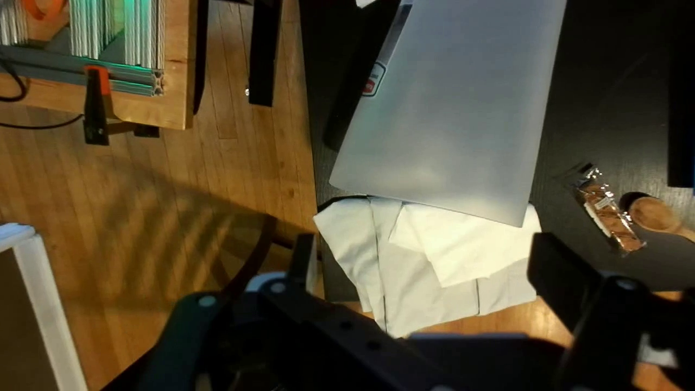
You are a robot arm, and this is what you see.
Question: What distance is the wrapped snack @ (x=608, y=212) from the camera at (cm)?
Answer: 58.2 cm

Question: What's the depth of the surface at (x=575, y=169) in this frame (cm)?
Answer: 57.3 cm

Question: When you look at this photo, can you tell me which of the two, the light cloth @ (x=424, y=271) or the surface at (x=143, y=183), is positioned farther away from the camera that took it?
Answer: the surface at (x=143, y=183)

